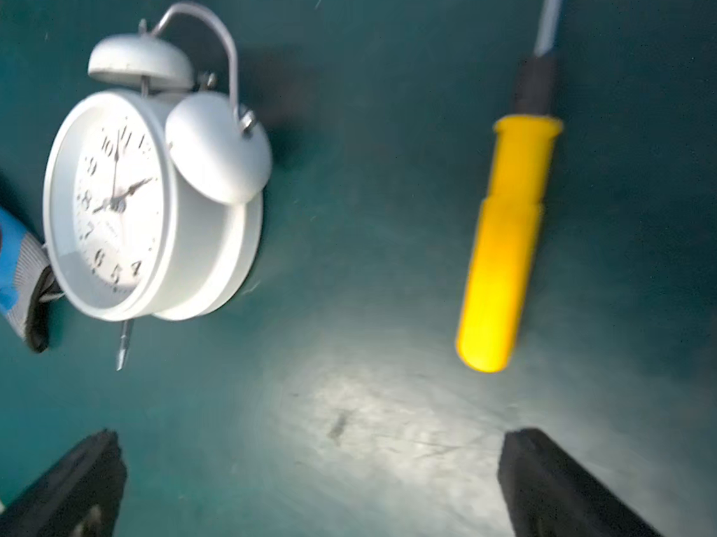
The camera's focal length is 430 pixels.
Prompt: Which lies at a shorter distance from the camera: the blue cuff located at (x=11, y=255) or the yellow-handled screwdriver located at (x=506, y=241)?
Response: The yellow-handled screwdriver

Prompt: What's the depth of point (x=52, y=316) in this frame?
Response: 30.8 cm

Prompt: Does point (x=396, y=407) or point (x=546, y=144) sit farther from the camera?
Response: Point (x=396, y=407)

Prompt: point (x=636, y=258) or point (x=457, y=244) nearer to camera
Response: Point (x=636, y=258)

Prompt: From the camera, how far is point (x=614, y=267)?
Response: 15.4 cm

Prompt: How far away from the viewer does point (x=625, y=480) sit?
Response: 15.8 cm

